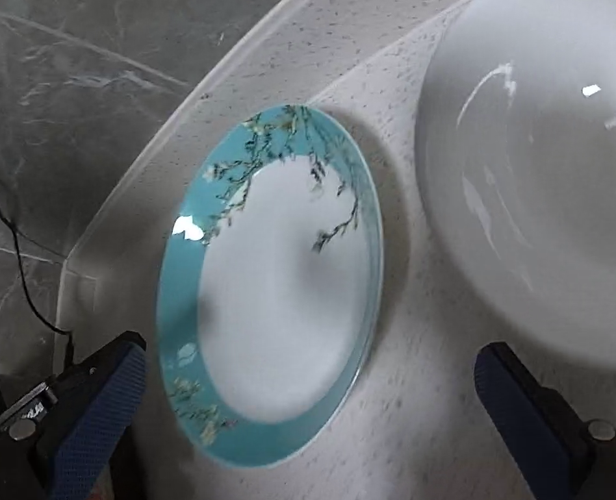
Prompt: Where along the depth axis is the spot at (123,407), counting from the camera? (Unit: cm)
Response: 8.6 cm

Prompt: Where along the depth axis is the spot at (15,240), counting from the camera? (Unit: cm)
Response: 42.1 cm

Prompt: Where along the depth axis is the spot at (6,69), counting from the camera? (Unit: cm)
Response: 19.1 cm

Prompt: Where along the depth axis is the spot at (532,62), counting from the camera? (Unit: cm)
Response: 10.9 cm

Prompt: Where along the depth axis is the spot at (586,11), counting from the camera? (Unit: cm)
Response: 9.0 cm

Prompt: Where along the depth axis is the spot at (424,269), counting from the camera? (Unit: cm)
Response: 15.9 cm

